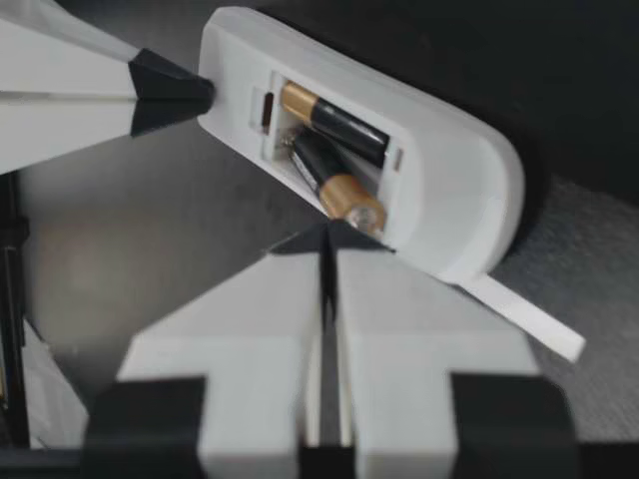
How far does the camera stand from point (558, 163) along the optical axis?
16.6 cm

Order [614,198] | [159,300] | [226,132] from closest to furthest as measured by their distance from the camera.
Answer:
1. [614,198]
2. [226,132]
3. [159,300]

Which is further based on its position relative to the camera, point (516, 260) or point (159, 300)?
point (159, 300)

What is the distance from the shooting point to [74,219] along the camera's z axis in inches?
18.00

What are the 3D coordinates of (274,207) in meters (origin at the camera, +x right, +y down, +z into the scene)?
(-0.018, -0.018, 0.267)

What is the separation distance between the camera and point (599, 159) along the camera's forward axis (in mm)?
158

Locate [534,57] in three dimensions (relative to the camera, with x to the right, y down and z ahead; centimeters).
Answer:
(5.7, -5.0, 16.5)

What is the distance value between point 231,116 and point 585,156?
12.4 cm

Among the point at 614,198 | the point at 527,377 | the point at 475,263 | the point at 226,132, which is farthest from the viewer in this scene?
the point at 226,132

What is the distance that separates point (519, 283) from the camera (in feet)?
0.599

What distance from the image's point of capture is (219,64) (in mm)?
229

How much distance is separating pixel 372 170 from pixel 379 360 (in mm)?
132

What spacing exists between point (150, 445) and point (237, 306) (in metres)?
0.025

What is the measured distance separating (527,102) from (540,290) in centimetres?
5.2

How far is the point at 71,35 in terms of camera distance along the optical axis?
211 mm

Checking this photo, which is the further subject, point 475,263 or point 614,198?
point 475,263

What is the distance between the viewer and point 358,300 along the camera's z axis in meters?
0.079

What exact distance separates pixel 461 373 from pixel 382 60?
160mm

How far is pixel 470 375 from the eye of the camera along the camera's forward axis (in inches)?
2.45

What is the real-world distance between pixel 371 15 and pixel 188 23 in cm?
11.5

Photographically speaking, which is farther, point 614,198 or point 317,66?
point 317,66

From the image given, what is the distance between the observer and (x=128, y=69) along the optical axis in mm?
214

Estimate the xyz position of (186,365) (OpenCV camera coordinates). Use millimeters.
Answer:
(-13, 12, 65)
